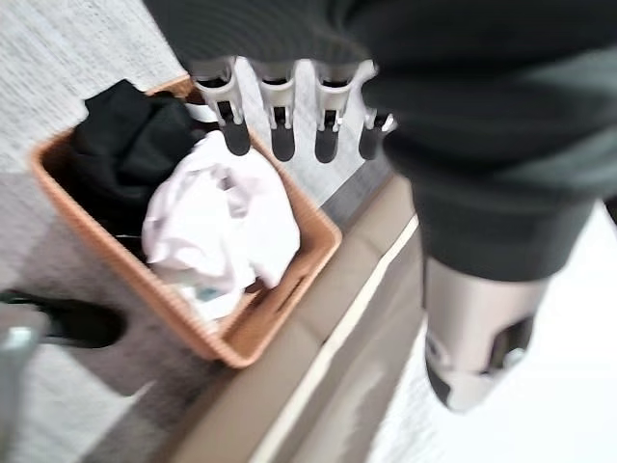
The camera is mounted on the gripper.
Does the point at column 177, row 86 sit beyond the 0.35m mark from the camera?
Yes
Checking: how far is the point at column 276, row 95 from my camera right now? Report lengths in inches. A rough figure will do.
5in from the camera.
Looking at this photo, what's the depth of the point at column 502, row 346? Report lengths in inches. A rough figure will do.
Roughly 4in.
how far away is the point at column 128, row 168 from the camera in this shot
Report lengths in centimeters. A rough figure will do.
The point at column 128, row 168 sits about 40cm away.
